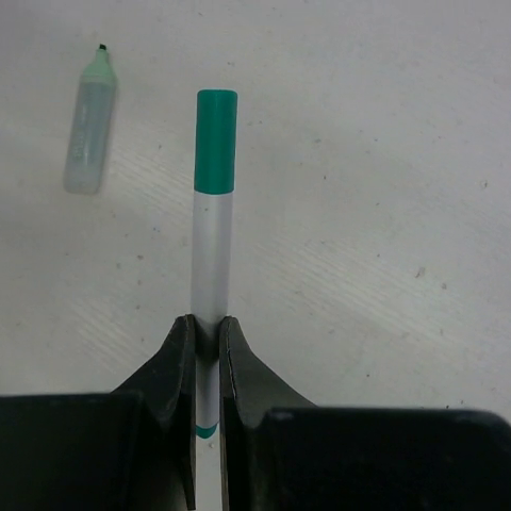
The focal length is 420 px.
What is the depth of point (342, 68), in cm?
26.7
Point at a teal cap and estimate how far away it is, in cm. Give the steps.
Position in the image: (217, 105)
Endpoints: (213, 194), (217, 90)
Size in pixels = sqrt((217 - 213)**2 + (194 - 90)**2) = 104 px
True size ~ 2.9 cm
Depth = focal length * true size / size in pixels = 420 * 2.9 / 104 = 11.7 cm
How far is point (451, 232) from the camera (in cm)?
24.6
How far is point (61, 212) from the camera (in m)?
0.279
